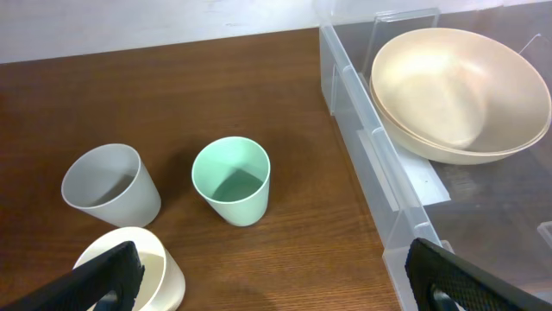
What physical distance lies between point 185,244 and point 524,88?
0.44 metres

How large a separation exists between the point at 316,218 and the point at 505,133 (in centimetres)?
24.6

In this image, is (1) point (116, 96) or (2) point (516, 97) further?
(1) point (116, 96)

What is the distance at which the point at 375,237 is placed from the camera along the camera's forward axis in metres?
0.31

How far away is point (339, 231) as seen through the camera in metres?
0.31

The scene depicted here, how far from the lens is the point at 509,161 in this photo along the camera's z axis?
349 mm

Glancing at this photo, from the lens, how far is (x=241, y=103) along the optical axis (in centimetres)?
44.4

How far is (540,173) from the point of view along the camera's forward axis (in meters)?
0.34

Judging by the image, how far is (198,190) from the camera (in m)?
0.26

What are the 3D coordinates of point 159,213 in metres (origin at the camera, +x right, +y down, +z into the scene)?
(-0.143, 0.070, 0.342)

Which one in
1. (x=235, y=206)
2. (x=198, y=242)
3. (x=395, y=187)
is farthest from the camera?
(x=198, y=242)

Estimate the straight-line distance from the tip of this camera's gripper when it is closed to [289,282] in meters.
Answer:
0.21

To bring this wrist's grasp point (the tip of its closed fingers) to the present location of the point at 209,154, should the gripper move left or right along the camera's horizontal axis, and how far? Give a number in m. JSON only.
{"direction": "left", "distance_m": 0.069}

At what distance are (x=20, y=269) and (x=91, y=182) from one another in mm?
132

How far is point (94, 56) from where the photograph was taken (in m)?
0.55

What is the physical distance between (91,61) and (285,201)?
0.49 metres

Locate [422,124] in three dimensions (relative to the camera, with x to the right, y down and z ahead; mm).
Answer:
(204, -44, 390)

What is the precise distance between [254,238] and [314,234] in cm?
6.7

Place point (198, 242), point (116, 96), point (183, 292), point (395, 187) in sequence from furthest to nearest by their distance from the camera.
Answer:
point (116, 96) → point (198, 242) → point (183, 292) → point (395, 187)

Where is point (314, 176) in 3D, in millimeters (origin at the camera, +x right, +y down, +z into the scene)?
(48, 26, 357)

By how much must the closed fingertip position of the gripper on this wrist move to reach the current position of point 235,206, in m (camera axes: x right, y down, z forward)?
(-0.036, 0.012, 0.162)

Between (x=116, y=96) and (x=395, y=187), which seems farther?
(x=116, y=96)

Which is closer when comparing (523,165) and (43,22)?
(523,165)

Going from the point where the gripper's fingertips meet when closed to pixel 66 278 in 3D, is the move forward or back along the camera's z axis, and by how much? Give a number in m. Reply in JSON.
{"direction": "back", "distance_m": 0.028}

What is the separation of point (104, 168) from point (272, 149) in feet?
0.66

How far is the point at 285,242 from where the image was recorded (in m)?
0.31

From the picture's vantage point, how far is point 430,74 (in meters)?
0.41
